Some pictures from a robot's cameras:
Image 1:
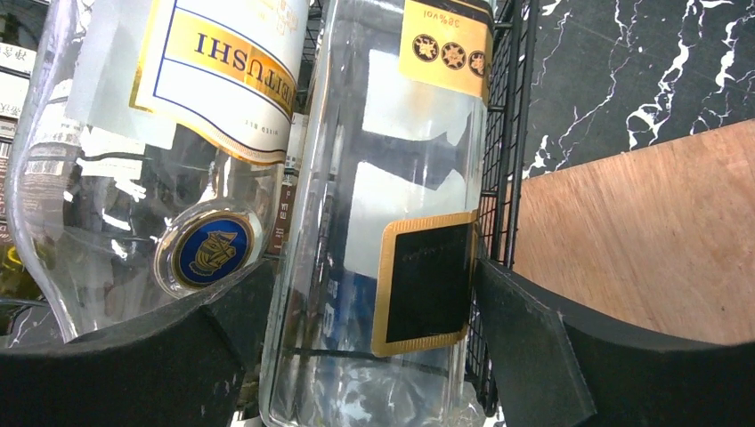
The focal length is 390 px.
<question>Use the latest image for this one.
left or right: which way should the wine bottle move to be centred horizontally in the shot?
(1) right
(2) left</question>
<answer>1</answer>
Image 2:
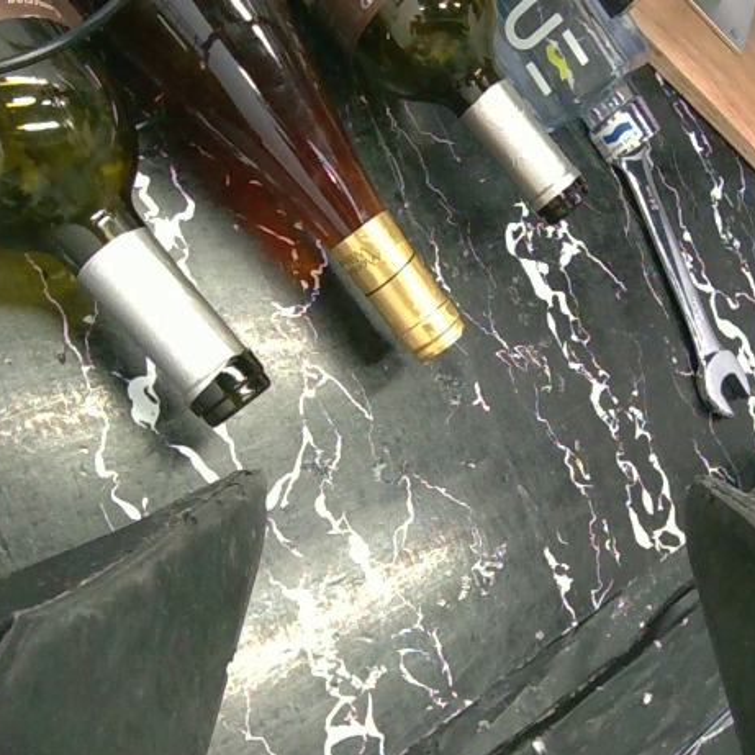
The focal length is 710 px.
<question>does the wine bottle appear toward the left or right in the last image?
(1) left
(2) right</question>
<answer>1</answer>
